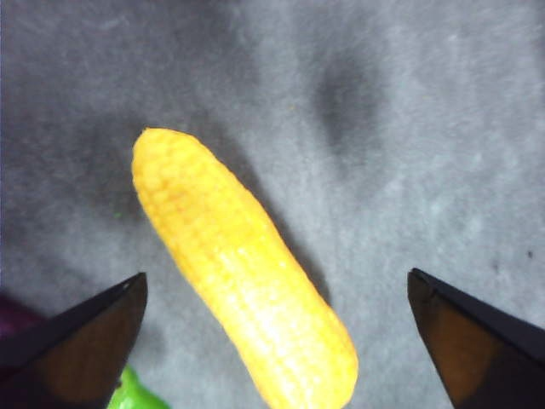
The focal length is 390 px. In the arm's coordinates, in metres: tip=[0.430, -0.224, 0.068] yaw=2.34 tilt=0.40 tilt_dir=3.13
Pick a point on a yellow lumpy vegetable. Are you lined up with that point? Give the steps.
Yellow lumpy vegetable: at (226, 246)
Where the gripper would land: (269, 275)
Offset right in the image ≈ -0.016 m
Offset up in the image ≈ 0.012 m
Image right, in the arm's axes = (cos(yaw), sin(yaw)) = (cos(2.34), sin(2.34)) = (-0.696, 0.718)
Image up, in the arm's axes = (-sin(yaw), cos(yaw)) = (-0.718, -0.696)
Move = offset right × image right + offset up × image up = -0.016 × (-0.696, 0.718) + 0.012 × (-0.718, -0.696) = (0.003, -0.020) m
Target = tip + move = (0.430, -0.224) + (0.003, -0.020) = (0.433, -0.244) m
Distance to move = √(0.003² + (-0.020)²) = 0.02022 m
Lined up (within 0.02 m)? 0.02022 ≥ 0.02, so no
